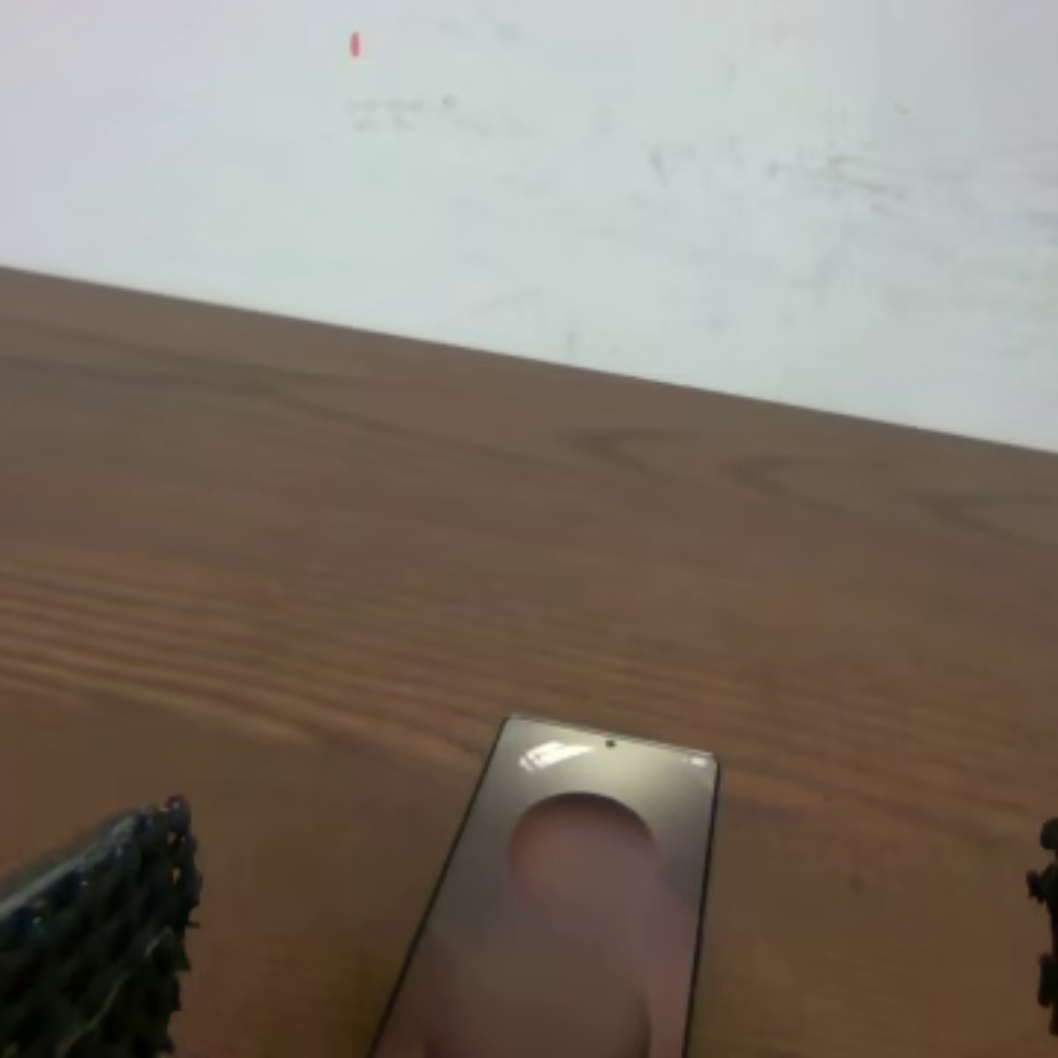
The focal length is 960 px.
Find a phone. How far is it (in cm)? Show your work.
Pixel: (553, 956)
Opposite edges: (438, 885), (700, 921)
Size in pixels = sqrt((700 - 438)**2 + (921 - 885)**2) = 264 px
Physical size ~ 7.9 cm
Distance from the camera = focal length * physical size / size in pixels = 960 * 7.9 / 264 = 28.7 cm
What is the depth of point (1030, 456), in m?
0.617
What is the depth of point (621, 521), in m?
0.468
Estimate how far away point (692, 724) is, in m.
0.357
